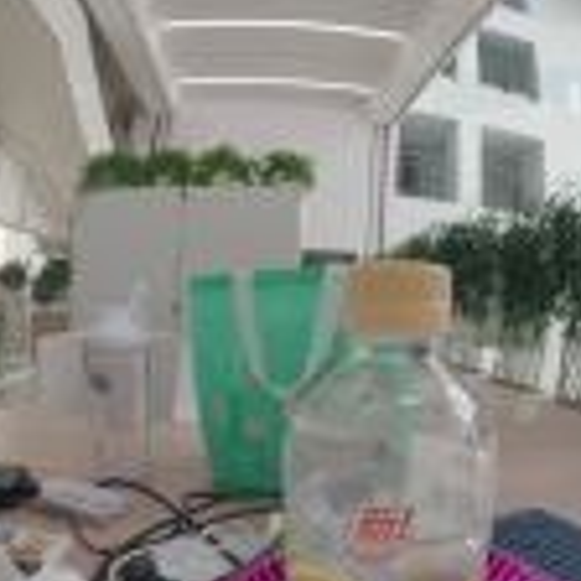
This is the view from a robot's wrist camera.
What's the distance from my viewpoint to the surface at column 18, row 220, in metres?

I'd estimate 5.08 metres.

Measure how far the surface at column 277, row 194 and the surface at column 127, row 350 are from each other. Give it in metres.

Roughly 2.58 metres in a straight line.

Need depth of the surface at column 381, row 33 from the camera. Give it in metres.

The depth is 7.35 metres.

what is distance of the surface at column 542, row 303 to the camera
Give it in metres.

Roughly 3.06 metres.

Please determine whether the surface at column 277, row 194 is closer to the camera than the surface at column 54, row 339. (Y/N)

N.

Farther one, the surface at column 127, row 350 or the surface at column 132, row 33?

The surface at column 132, row 33 is deeper.

